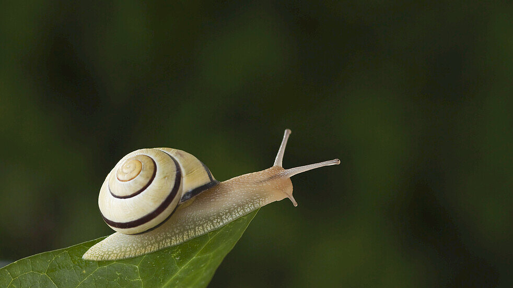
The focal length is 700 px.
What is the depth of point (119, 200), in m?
0.122
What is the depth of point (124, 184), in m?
0.122
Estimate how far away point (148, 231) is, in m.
0.123
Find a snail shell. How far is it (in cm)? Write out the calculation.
Location: (150, 188)
Edge pixels: (100, 212), (202, 164)
Apparent size = √((202 − 100)² + (212 − 164)²) = 113 px
Actual size ≈ 2.0 cm
Depth = focal length × actual size / apparent size = 700 × 2.0 / 113 = 12.4 cm
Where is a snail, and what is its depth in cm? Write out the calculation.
Location: (180, 200)
Edge pixels: (103, 217), (339, 162)
Apparent size = √((339 − 103)² + (217 − 162)²) = 242 px
Actual size ≈ 4.3 cm
Depth = focal length × actual size / apparent size = 700 × 4.3 / 242 = 12.4 cm
